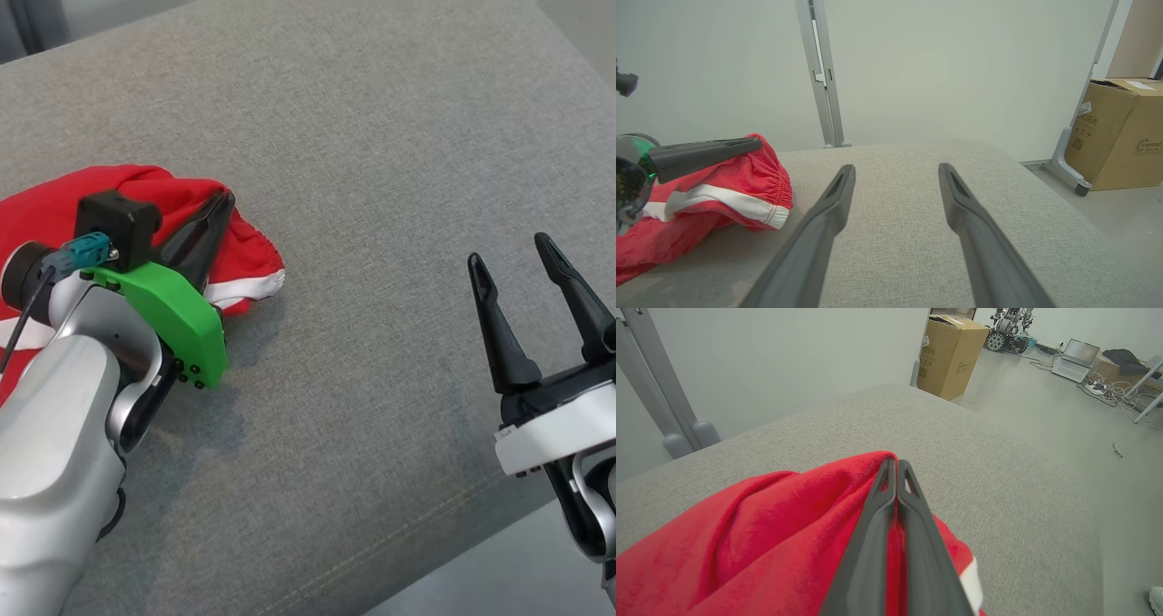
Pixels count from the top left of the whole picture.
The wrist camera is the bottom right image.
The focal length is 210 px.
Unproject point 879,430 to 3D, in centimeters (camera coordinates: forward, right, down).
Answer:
(28.6, -1.2, -3.6)

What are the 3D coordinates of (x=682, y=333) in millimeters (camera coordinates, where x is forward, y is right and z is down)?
(351, -373, -223)

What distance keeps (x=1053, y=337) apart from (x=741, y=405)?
9.202 feet

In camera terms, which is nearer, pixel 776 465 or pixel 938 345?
pixel 776 465

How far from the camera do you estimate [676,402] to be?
0.396 m

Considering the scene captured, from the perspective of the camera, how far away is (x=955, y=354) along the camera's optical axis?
844 millimetres

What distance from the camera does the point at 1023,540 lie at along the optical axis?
0.642ft

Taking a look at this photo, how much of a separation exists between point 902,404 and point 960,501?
0.198 metres

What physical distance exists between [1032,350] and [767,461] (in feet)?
9.446

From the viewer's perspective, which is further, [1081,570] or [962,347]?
[962,347]

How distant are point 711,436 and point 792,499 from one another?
1.704ft

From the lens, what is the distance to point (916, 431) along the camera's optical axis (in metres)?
0.300

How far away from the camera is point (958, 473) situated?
0.249 m

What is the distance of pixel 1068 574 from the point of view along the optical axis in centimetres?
18.1

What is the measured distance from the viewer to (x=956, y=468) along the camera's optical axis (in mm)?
255

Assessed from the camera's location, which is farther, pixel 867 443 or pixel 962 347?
pixel 962 347

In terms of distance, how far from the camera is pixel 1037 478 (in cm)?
27.0
